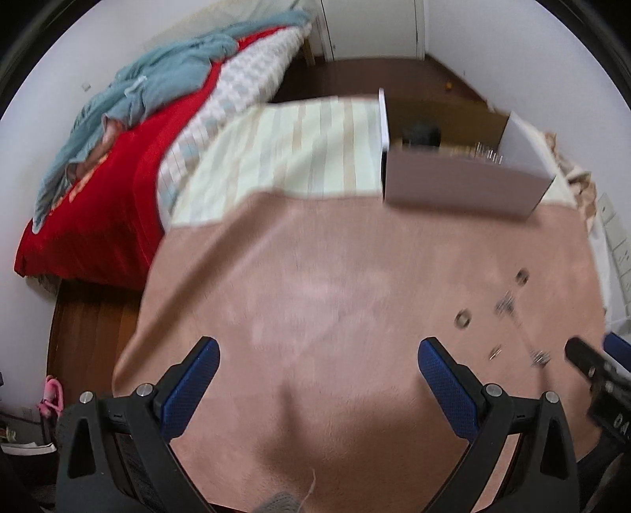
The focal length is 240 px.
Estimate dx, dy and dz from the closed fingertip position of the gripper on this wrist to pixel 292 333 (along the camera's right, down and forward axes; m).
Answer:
(-0.020, 0.020, 0.064)

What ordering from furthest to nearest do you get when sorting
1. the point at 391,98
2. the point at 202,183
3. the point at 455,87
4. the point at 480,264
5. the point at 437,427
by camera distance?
the point at 455,87, the point at 202,183, the point at 391,98, the point at 480,264, the point at 437,427

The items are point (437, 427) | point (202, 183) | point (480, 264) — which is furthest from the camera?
point (202, 183)

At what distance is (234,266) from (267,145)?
192 mm

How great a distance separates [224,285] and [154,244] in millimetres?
229

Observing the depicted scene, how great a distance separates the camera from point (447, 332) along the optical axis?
0.171 metres

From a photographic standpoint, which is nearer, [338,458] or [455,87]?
[338,458]

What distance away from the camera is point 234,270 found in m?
0.227

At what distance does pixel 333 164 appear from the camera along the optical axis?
0.875 feet

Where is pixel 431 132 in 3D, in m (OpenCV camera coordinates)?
(0.121, -0.143, 0.207)

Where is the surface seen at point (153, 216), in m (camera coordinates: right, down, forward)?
(-0.256, -0.080, 0.310)

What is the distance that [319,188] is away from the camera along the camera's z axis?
0.256 metres

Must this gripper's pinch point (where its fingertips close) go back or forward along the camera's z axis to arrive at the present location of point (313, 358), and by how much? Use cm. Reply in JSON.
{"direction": "forward", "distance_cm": 5.2}

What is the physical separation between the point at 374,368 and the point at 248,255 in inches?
6.10

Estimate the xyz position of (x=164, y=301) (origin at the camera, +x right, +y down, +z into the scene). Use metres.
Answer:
(-0.153, 0.034, 0.206)

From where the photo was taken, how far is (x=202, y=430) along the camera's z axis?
164mm

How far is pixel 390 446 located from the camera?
0.462ft

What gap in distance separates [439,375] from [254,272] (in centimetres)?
18.3

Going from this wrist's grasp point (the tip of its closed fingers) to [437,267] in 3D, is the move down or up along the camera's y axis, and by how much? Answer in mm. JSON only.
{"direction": "up", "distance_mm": 35}

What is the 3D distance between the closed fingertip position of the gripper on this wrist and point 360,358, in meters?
0.067

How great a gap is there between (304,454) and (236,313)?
13.7 cm

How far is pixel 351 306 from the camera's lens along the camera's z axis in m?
0.196

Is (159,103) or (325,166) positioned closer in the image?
(325,166)

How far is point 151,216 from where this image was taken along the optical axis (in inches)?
12.19

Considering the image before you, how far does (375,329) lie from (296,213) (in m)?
0.140

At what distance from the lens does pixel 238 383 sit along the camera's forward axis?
18.1 centimetres

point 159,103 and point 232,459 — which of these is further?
point 159,103
